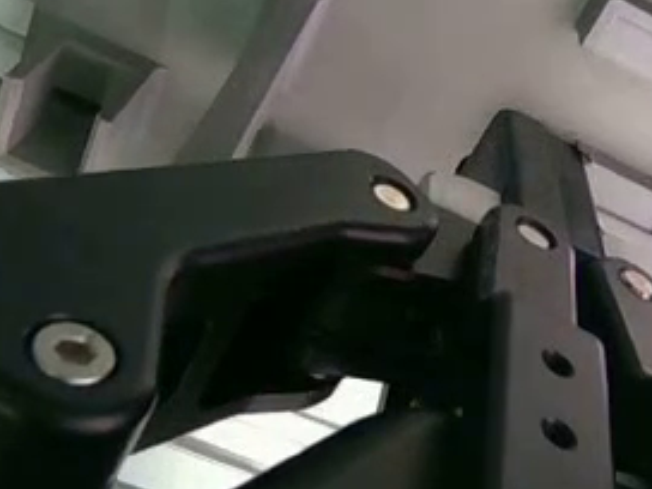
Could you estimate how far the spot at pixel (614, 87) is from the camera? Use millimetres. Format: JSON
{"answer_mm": 271}
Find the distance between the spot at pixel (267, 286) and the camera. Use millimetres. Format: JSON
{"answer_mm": 105}
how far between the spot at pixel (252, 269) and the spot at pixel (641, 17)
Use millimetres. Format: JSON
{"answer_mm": 185}
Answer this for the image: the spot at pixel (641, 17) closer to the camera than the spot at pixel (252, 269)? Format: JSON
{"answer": false}
